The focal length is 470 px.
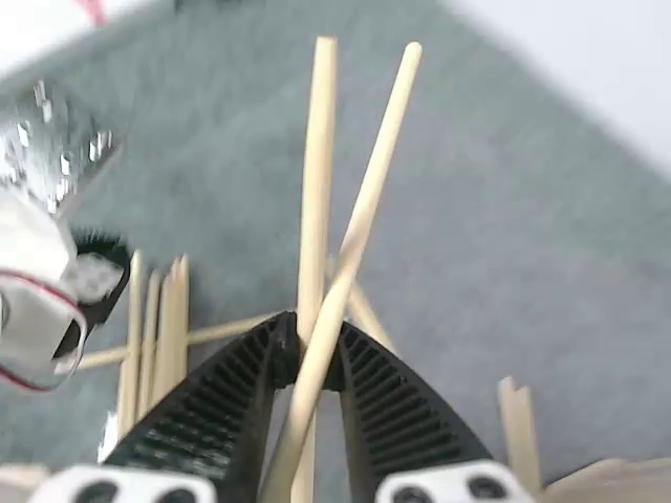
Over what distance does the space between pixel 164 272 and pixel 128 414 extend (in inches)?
3.79

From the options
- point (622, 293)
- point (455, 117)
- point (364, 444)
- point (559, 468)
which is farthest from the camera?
point (455, 117)

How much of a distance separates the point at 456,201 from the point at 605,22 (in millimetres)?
188

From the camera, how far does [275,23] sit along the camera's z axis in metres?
0.466

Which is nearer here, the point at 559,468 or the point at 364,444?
the point at 364,444

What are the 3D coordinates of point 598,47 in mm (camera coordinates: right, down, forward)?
(211, -172, 399)

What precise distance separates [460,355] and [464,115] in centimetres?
22.6

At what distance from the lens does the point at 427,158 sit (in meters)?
0.408

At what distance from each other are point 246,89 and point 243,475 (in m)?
0.392

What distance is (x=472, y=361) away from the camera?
329 millimetres

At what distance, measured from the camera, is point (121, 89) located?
40.7 centimetres

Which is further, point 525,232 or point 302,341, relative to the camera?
point 525,232

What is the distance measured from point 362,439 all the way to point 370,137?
35.1 centimetres

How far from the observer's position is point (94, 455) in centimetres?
28.2

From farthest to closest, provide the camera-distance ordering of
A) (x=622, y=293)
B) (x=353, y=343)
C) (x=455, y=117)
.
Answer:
(x=455, y=117)
(x=622, y=293)
(x=353, y=343)

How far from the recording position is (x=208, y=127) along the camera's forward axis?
0.397m

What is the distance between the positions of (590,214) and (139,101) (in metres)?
0.391

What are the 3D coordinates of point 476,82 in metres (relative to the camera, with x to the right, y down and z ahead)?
(0.125, -0.163, 0.456)

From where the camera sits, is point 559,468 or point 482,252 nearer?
point 559,468

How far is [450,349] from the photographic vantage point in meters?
0.332

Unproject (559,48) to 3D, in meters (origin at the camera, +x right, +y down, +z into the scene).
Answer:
(0.190, -0.182, 0.424)

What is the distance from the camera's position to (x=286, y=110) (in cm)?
41.6

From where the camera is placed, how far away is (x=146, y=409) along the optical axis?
0.960 feet
